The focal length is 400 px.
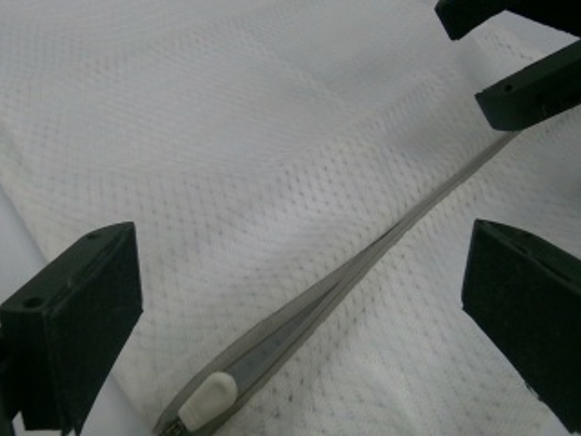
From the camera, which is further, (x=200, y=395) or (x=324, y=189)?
(x=324, y=189)

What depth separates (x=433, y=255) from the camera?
193 mm

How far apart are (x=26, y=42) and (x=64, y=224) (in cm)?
17.0

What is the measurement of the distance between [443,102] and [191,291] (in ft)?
0.710

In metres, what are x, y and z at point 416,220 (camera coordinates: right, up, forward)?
(0.064, -0.001, 0.206)

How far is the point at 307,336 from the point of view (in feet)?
0.515

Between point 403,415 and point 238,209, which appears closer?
point 403,415

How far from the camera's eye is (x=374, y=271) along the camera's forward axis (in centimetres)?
18.1

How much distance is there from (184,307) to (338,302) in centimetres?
6.4

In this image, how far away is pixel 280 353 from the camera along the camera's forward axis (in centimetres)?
15.0

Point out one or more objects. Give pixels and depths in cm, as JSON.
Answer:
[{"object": "white end cap", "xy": [207, 400], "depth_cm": 10.0}, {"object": "rod", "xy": [349, 273], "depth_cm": 17.9}]

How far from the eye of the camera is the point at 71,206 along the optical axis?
0.181 metres

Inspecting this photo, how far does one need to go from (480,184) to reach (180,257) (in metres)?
0.169

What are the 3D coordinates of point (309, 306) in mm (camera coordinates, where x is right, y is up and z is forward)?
(8, -37, 166)

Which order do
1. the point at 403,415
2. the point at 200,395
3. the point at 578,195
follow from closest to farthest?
the point at 200,395 < the point at 403,415 < the point at 578,195

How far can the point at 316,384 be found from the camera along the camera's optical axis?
0.482 feet

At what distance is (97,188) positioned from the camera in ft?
0.624

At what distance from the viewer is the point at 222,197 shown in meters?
0.197
